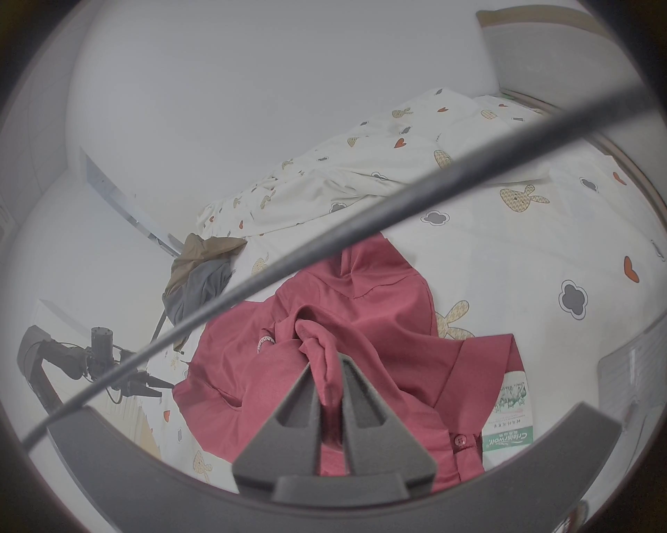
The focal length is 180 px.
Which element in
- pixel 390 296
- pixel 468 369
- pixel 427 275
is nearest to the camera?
pixel 468 369

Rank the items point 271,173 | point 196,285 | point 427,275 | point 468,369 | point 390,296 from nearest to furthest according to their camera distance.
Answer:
point 468,369 < point 390,296 < point 427,275 < point 196,285 < point 271,173

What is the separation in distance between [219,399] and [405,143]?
2.357 feet

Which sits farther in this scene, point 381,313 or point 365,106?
point 365,106

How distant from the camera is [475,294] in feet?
0.599

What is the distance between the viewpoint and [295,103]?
0.629 m

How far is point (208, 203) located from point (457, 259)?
1.568 meters

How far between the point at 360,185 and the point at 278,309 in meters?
0.309

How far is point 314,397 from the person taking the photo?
6.0 cm

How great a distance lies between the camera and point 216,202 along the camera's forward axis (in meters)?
1.049

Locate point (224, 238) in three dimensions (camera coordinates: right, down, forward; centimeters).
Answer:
(-44.0, -11.6, 66.2)

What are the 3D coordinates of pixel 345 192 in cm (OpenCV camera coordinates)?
(3.2, -18.0, 41.6)

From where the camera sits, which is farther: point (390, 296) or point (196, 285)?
point (196, 285)

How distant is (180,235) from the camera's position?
1.596 metres

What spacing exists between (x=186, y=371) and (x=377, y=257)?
63.0cm

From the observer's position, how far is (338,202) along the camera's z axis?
44.0cm

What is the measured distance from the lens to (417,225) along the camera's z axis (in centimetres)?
28.8

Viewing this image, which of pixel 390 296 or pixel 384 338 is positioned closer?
pixel 384 338

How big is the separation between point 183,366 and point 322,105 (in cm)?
114.1

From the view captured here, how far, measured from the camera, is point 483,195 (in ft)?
0.796

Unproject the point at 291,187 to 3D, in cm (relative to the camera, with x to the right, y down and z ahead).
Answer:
(-12.1, -23.5, 50.0)

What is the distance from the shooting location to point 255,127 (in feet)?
2.388
